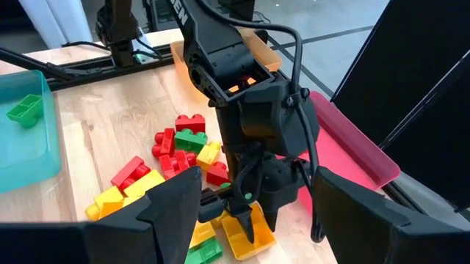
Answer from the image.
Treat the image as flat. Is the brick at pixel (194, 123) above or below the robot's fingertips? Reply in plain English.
The brick at pixel (194, 123) appears above the robot's fingertips in the image.
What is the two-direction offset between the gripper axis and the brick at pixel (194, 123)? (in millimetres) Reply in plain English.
The sideways and vertical offset from the gripper's axis to the brick at pixel (194, 123) is 99 millimetres left and 102 millimetres down.
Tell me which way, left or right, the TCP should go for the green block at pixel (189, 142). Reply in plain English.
To grasp the green block at pixel (189, 142), the jaws have to slide left.
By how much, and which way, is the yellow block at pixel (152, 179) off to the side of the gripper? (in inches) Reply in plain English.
Measured left/right from the fingertips, the yellow block at pixel (152, 179) sits 6.2 inches left.
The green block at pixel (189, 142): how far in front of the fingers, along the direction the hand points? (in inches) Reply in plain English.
Projected onto the approach axis, the distance from the fingertips to the green block at pixel (189, 142) comes to 13.5 inches.
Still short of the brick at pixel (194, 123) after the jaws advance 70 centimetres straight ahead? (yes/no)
No.
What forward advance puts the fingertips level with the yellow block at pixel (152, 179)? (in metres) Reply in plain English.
The forward offset of the yellow block at pixel (152, 179) from the gripper's fingertips along the gripper's axis is 0.264 metres.
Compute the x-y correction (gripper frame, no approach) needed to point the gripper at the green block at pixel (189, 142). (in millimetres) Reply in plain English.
The in-plane displacement from the gripper axis to the green block at pixel (189, 142) amounts to 104 millimetres left and 128 millimetres down.
